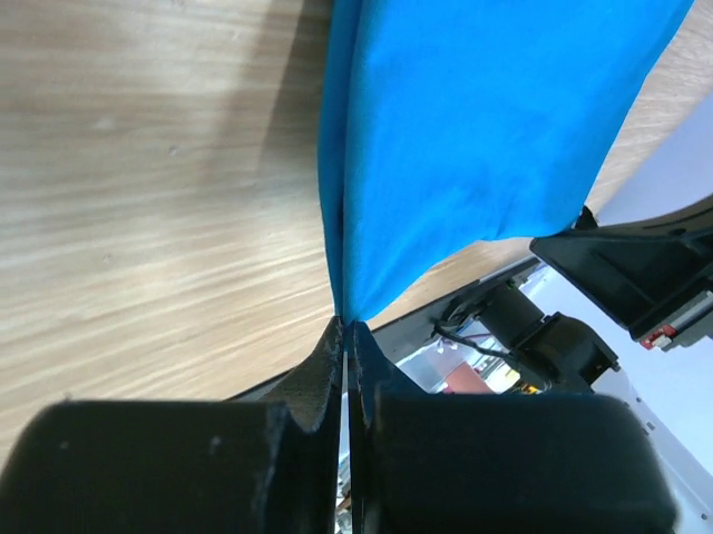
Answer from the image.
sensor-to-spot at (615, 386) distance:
0.466 meters
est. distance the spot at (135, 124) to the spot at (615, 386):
0.514 meters
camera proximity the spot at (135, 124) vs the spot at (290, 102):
the spot at (135, 124)
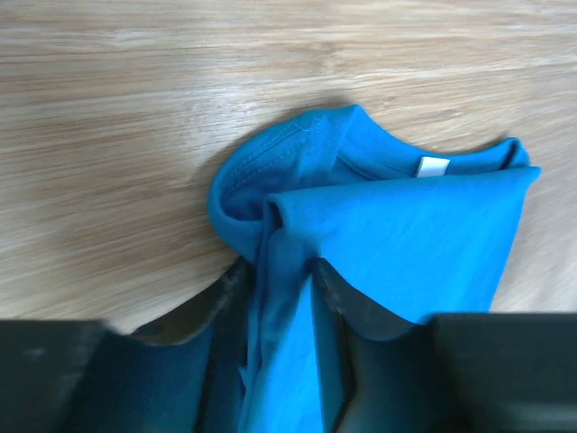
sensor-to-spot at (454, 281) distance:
0.229 meters
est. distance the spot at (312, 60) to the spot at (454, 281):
0.172 meters
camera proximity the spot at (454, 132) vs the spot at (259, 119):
the spot at (259, 119)
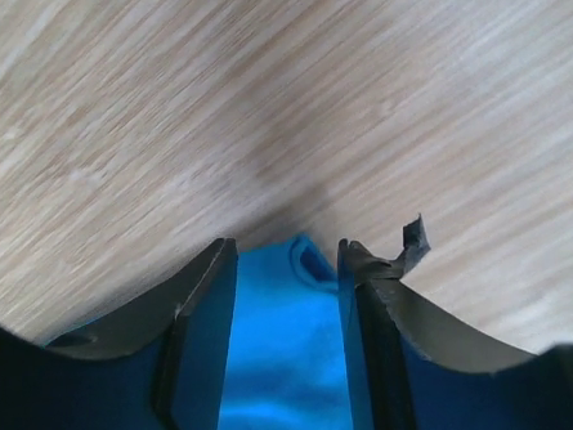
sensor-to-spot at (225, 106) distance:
0.154 meters
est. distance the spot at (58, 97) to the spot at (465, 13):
0.125 meters
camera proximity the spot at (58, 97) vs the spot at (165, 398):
the spot at (165, 398)
